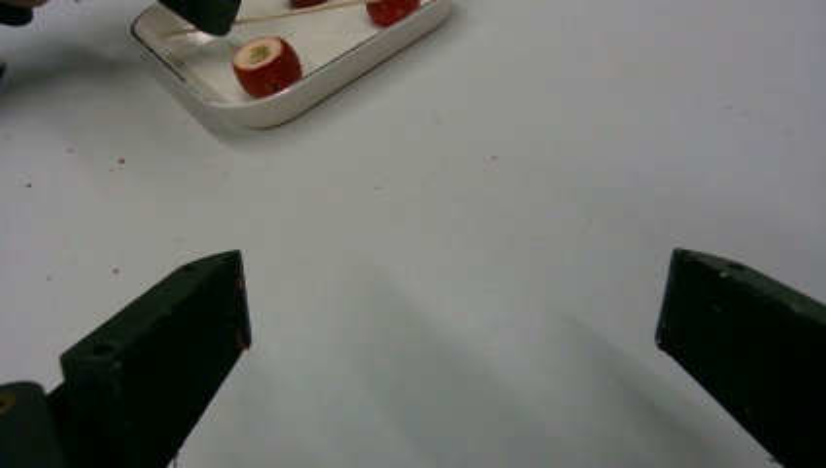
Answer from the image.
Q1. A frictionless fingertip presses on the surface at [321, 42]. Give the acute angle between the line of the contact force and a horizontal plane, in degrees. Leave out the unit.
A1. 90

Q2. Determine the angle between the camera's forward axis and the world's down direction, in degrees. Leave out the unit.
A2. 37

